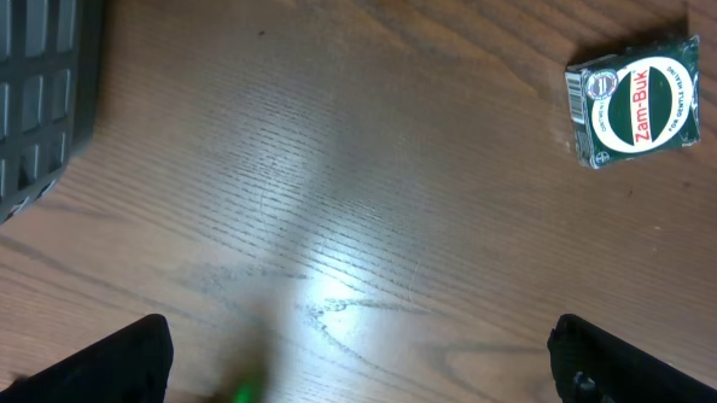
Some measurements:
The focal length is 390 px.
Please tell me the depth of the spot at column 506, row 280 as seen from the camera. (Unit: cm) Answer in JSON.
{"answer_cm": 30.6}

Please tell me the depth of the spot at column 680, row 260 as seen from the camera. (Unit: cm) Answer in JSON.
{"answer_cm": 29.5}

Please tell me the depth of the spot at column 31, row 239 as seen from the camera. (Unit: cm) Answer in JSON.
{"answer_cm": 30.2}

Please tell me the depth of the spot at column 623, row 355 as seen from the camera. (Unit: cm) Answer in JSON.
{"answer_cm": 7.2}

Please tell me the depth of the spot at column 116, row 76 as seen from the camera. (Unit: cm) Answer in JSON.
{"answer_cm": 25.3}

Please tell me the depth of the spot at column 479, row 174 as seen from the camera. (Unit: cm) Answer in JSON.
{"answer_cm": 27.3}

